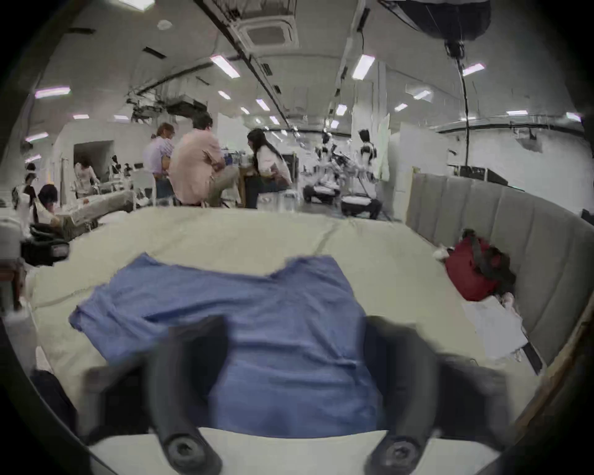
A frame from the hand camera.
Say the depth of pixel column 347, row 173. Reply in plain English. Its depth is about 11.8 ft.
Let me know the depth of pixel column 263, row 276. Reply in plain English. About 1.4 ft.
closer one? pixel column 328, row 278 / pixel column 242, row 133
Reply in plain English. Pixel column 328, row 278, by the look of it.
